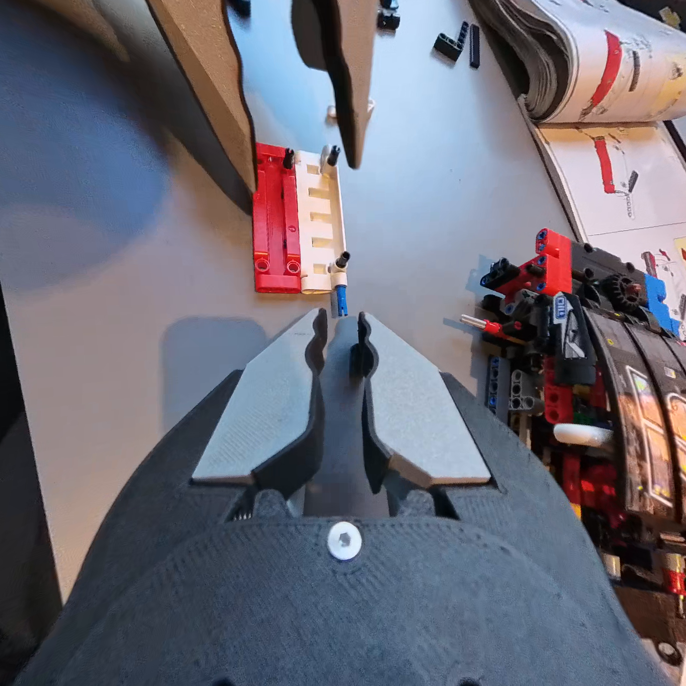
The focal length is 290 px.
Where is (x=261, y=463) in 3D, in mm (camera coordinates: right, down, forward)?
(-19, 28, 66)

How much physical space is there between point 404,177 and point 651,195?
10.24 inches

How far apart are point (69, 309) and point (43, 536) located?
3.56 inches

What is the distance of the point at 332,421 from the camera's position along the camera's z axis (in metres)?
0.147

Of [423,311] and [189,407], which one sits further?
[423,311]

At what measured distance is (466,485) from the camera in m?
0.063

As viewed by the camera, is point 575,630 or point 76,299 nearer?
point 575,630

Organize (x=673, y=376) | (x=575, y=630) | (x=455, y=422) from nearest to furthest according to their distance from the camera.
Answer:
1. (x=575, y=630)
2. (x=455, y=422)
3. (x=673, y=376)

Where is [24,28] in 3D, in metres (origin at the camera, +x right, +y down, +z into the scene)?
(-0.166, -0.164, 0.150)

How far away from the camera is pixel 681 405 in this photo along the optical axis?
0.392 ft

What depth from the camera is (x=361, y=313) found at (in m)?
0.134

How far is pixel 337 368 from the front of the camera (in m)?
0.155

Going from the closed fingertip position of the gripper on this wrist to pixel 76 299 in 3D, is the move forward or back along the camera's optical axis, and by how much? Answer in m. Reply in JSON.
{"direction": "back", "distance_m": 0.024}

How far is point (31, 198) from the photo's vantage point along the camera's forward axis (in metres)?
0.133

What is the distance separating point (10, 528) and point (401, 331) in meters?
0.188

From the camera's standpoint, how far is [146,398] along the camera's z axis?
128mm

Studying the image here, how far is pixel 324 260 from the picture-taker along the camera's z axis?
16.1 centimetres

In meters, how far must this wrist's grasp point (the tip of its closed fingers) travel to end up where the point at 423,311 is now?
0.057

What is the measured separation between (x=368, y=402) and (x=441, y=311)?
0.119 metres

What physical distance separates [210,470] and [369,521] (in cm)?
3.7

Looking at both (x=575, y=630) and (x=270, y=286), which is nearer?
(x=575, y=630)

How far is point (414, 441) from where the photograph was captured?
7.2cm

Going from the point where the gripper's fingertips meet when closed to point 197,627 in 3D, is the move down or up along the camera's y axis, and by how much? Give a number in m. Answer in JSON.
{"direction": "down", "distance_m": 0.054}

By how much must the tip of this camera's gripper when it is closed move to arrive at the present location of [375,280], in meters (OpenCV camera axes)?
(0.020, -0.024, 0.022)

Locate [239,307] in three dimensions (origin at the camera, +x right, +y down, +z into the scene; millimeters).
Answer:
(-54, -19, 148)

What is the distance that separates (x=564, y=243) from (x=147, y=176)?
226 mm

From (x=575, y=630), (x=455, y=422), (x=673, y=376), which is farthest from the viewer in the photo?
(x=673, y=376)
